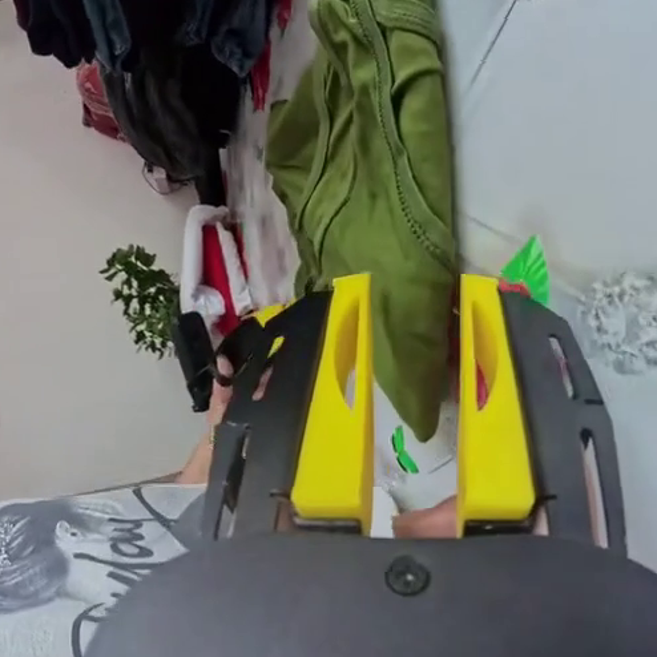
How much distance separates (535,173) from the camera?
12.9cm

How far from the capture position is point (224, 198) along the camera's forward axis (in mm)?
1282

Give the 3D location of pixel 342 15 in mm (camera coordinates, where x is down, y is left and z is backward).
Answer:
(-177, -1, -167)

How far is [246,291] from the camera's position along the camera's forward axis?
41.53 inches

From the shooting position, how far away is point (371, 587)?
47mm

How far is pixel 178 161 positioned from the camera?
865 mm

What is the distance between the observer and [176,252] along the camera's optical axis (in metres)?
1.848

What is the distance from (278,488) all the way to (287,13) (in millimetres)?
554

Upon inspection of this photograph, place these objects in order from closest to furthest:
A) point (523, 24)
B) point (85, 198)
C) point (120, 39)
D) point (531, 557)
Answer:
point (531, 557), point (523, 24), point (120, 39), point (85, 198)

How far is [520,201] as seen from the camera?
0.140 m

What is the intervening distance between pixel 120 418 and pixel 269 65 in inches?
69.79

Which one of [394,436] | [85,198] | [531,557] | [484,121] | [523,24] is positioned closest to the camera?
[531,557]

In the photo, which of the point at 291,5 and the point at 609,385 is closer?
the point at 609,385

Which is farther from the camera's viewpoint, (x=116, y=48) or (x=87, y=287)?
(x=87, y=287)

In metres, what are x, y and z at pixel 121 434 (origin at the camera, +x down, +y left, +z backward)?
(0.540, 1.047, -1.730)

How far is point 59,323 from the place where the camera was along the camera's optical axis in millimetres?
1637

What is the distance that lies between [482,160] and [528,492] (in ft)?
0.496

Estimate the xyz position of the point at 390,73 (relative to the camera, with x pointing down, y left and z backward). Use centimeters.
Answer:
(-12.7, -2.7, -15.8)

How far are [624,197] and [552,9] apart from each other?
0.269 ft

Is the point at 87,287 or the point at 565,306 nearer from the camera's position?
the point at 565,306

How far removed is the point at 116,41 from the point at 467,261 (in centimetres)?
58.7

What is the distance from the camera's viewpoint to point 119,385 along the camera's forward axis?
174.1cm

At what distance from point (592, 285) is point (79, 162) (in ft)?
7.306
